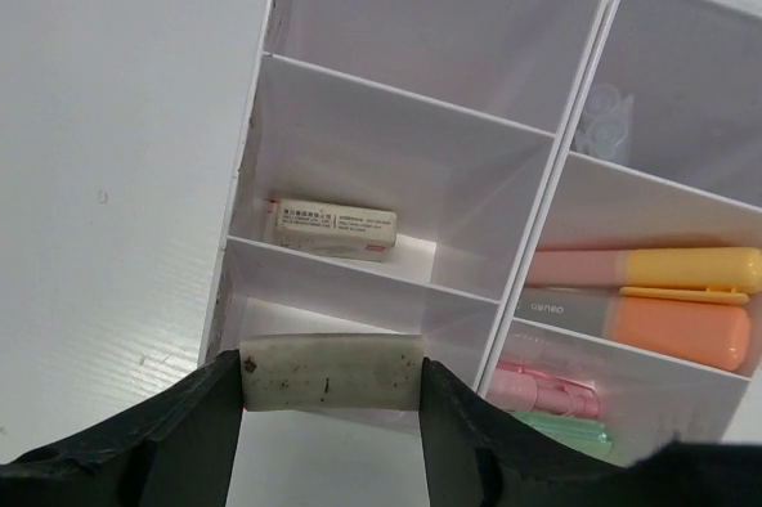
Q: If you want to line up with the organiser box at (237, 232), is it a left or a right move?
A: left
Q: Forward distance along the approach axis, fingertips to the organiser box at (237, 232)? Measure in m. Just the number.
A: 0.048
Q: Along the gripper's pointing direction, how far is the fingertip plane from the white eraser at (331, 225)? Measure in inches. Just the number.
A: 3.5
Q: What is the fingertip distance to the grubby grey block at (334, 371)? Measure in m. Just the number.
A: 0.008
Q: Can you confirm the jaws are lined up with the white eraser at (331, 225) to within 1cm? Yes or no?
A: No
